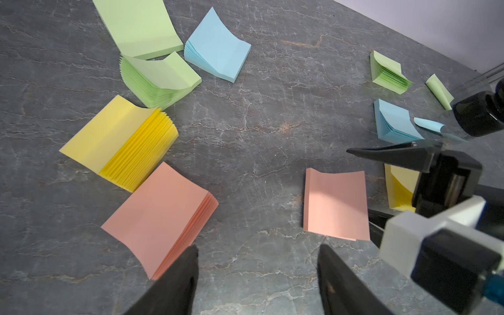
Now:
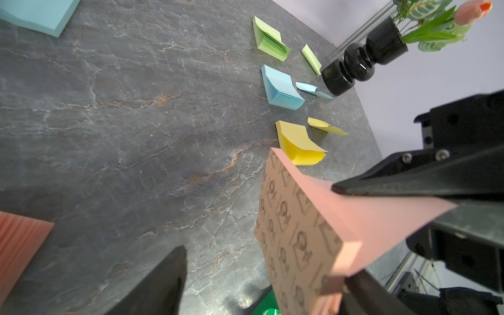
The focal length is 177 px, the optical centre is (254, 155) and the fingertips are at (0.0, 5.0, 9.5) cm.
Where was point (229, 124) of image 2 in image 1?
[335, 155]
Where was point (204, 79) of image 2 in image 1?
[318, 112]
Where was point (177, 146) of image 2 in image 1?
[291, 167]
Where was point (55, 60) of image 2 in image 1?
[229, 97]
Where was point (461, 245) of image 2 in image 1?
out of view
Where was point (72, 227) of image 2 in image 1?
[224, 210]
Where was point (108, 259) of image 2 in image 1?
[239, 240]
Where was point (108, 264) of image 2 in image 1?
[238, 244]
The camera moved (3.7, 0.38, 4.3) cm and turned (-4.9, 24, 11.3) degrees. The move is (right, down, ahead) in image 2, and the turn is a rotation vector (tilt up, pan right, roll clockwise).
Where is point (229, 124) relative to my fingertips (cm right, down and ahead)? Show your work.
Match in image 1: (335, 155)
Lens distortion: small
With the camera's turn undone = (335, 155) rotated by (4.9, -24, -11.3) degrees = (254, 133)
Shift in x = 254 − 229 = 25 px
Pixels from centre = 254 − 254 = 0 px
Depth = (focal length × move right − pixels from centre × move ahead) / shift = (177 × 3.7 − 0 × 4.3) / 25 = (654.9 − 0) / 25 = 654.9 / 25 = 26.2 cm
Right of the camera ≈ -3.6 cm
Down from the camera ≈ -4.2 cm
From the fingertips = (right, down, depth) − fingertips = (-3.6, -4.2, 26.2) − (0.0, 5.0, 9.5) = (-3.6, -9.2, 16.7) cm
Between the fingers? no
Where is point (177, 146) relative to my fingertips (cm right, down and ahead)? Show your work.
Match in image 1: (291, 167)
Lens distortion: small
With the camera's turn undone = (291, 167) rotated by (4.9, -24, -11.3) degrees = (216, 152)
Shift in x = 216 − 177 = 39 px
Pixels from centre = 216 − 254 = -38 px
Depth = (focal length × move right − pixels from centre × move ahead) / shift = (177 × 3.7 − (-38) × 4.3) / 39 = (654.9 − (-163.4)) / 39 = 818.3 / 39 = 21.0 cm
Right of the camera = (x − centre x) × depth / focal length = (177 − 254) × 21.0 / 177 = -9.1 cm
Down from the camera = (y − centre y) × depth / focal length = (146 − 155) × 21.0 / 177 = -1.1 cm
From the fingertips = (right, down, depth) − fingertips = (-9.1, -1.1, 21.0) − (0.0, 5.0, 9.5) = (-9.1, -6.1, 11.5) cm
Between the fingers? no
